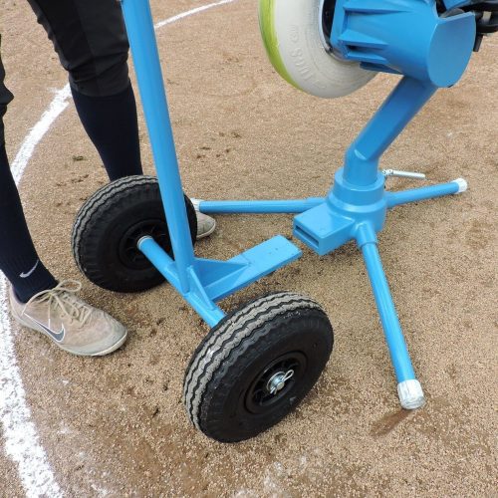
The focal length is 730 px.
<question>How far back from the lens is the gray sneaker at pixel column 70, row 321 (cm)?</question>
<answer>143.5</answer>
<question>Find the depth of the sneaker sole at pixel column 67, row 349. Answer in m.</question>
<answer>1.446</answer>
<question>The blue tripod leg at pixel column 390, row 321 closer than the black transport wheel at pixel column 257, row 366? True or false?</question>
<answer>false</answer>
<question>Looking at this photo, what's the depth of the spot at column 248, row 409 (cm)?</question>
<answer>125.2</answer>
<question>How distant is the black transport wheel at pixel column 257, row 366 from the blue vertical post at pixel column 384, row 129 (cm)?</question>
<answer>53.6</answer>
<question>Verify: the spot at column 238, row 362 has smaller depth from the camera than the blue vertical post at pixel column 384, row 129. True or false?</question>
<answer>true</answer>
